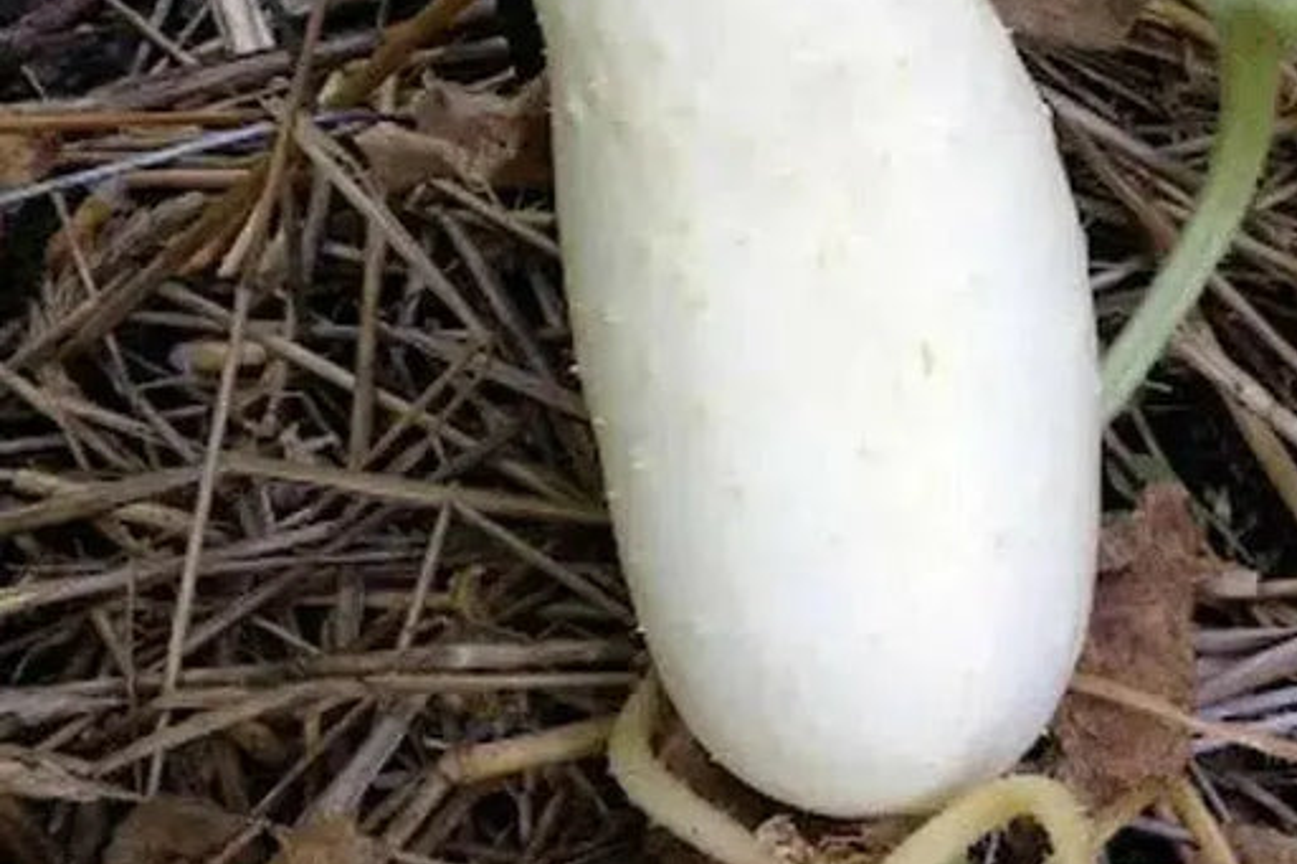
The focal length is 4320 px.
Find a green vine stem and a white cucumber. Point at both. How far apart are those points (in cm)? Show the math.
Green vine stem: pixel (1207, 216), depth ≈ 63.0 cm
White cucumber: pixel (809, 274), depth ≈ 57.3 cm
Gap in the image plane ≈ 5.8 cm
Depth gap = 63.0 - 57.3 = 5.7 cm
Straight-line distance = √(gap in the image plane² + depth gap²) = √(5.8² + 5.7²) = 8.1 cm
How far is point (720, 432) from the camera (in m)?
0.574
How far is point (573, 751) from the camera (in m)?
0.611
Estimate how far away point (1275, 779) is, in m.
0.625
